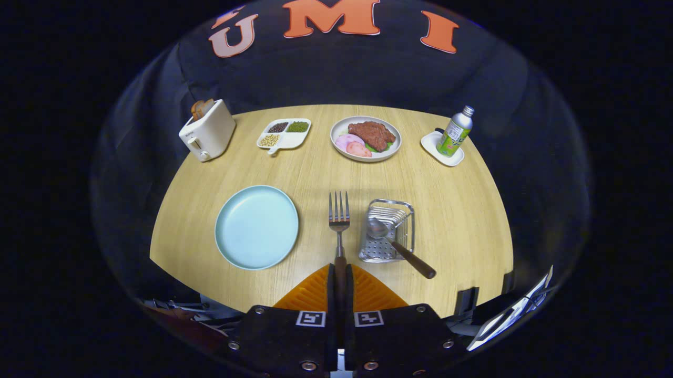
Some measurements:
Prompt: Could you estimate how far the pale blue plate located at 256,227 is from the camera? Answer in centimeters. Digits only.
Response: 33.1

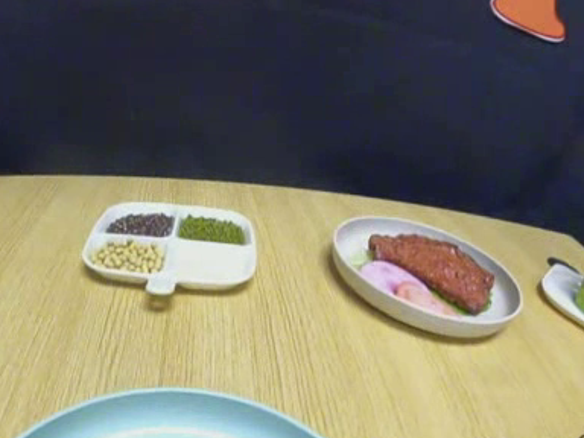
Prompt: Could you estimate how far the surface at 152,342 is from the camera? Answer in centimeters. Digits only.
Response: 33.2

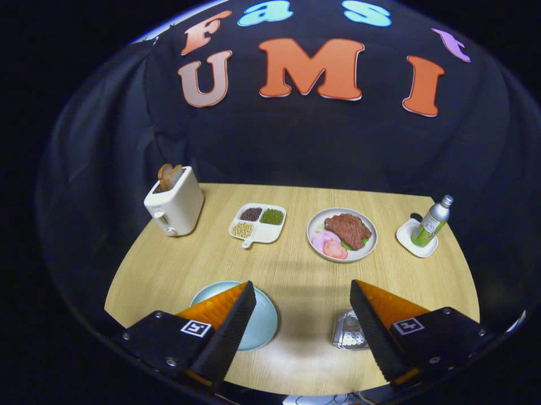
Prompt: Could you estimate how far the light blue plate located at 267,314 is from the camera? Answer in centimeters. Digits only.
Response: 31.6

